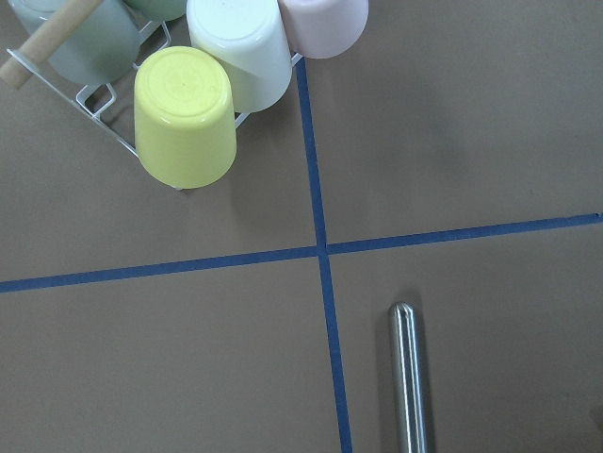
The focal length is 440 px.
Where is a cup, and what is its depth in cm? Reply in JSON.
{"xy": [185, 134], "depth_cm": 26.8}
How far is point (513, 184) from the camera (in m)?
0.418
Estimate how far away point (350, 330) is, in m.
0.404
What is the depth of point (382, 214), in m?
0.415
